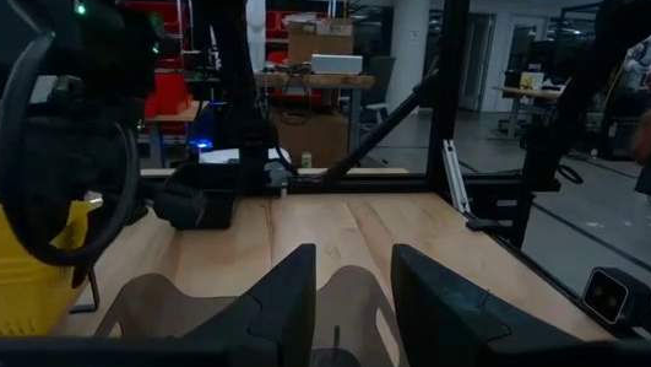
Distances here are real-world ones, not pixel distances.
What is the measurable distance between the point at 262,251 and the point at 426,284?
19.22 inches

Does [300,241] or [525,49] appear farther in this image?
[525,49]

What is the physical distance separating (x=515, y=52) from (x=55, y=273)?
556.2 cm

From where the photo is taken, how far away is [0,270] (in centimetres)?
26.5

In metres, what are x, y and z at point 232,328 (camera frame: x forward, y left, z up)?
(0.061, 0.014, -0.022)

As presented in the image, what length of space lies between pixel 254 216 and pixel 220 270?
18.1 centimetres

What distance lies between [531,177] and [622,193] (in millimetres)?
3599

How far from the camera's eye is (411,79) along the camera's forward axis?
4803 millimetres

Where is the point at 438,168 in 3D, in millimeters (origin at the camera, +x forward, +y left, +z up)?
(810, -230, 30)

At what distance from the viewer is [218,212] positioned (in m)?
0.601

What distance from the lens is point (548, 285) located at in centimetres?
48.0

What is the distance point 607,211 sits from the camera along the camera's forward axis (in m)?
3.176

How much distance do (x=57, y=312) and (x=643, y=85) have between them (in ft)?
16.936

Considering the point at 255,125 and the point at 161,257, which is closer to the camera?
the point at 161,257

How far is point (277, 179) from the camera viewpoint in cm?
76.8

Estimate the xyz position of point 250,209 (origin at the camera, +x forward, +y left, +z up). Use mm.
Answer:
(699, 132, -46)

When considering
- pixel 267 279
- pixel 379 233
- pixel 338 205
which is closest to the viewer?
pixel 267 279

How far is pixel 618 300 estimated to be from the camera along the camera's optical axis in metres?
0.385

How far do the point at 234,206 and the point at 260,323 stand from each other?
0.576m

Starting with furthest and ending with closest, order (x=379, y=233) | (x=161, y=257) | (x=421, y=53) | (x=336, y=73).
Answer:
(x=421, y=53)
(x=336, y=73)
(x=379, y=233)
(x=161, y=257)

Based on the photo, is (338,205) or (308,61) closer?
(338,205)

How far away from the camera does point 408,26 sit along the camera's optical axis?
4666 millimetres

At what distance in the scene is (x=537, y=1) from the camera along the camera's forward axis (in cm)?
477.7
